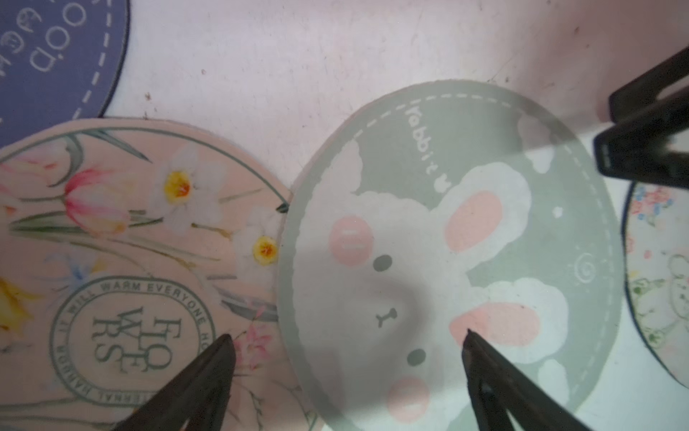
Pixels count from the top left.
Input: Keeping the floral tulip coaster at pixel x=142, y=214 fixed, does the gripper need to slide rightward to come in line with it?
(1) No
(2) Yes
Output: (1) No
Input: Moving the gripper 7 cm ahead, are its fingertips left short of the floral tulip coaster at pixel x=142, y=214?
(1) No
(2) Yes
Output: (1) No
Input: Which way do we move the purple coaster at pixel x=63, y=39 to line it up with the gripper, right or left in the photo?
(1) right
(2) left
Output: (1) right
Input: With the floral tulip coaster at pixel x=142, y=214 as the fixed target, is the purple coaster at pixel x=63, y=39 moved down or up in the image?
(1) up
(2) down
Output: (2) down
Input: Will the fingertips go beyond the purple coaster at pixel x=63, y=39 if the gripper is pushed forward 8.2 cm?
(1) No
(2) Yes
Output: (2) Yes
